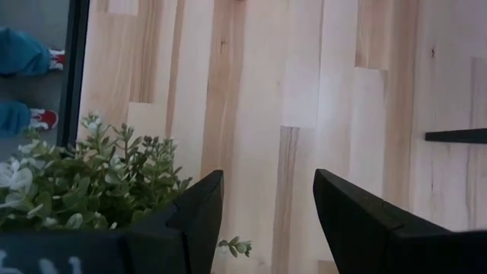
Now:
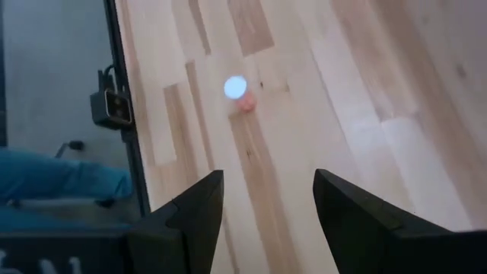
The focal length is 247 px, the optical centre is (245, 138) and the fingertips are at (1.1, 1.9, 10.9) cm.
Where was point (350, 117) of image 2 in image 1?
[332, 49]
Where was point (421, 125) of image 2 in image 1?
[384, 83]
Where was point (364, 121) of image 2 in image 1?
[342, 58]
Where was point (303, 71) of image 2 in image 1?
out of view
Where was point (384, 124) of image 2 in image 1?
[357, 69]
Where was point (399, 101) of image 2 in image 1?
[378, 54]
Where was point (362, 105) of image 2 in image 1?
[347, 43]
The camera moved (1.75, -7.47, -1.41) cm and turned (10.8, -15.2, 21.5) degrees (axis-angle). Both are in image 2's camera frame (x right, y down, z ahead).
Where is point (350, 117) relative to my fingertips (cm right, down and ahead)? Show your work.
Match in image 1: (332, 49)
Lens distortion: small
Corrected for the turn = (332, 49) rotated by (-10.8, 15.2, -21.5) degrees = (370, 52)
Disparity in y = 52 − 117 = -65 px
Pixels from centre = 52 − 138 = -86 px
Depth = (focal length × move down − pixels from centre × move ahead) ÷ disparity = (247 × (-7.47) − (-86) × (-1.41)) ÷ (-65) = (-1845.09 − 121.26) ÷ (-65) = -1966.35 ÷ (-65) = 30.3 cm
Right of the camera = (x − centre x) × depth ÷ focal length = (350 − 245) × 30.3 ÷ 247 = 12.9 cm
Down from the camera = (y − centre y) × depth ÷ focal length = (117 − 138) × 30.3 ÷ 247 = -2.6 cm
From the fingertips = (right, down, depth) − fingertips = (12.9, -2.6, 30.3) − (1.1, 1.9, 10.9) = (11.8, -4.5, 19.4) cm
Would closing now pinch that exact spot? no
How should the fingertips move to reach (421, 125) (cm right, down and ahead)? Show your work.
Match in image 1: (384, 83)
Lens distortion: small
Corrected for the turn = (384, 83) rotated by (-10.8, 15.2, -21.5) degrees = (448, 57)
Disparity in y = 57 − 125 = -68 px
Pixels from centre = 57 − 138 = -81 px
Depth = (focal length × move down − pixels from centre × move ahead) ÷ disparity = (247 × (-7.47) − (-81) × (-1.41)) ÷ (-68) = (-1845.09 − 114.21) ÷ (-68) = -1959.3 ÷ (-68) = 28.8 cm
Right of the camera ≈ 20.7 cm
Down from the camera ≈ -1.5 cm
From the fingertips = (right, down, depth) − fingertips = (20.7, -1.5, 28.8) − (1.1, 1.9, 10.9) = (19.6, -3.4, 17.9) cm
Would closing now pinch that exact spot? no
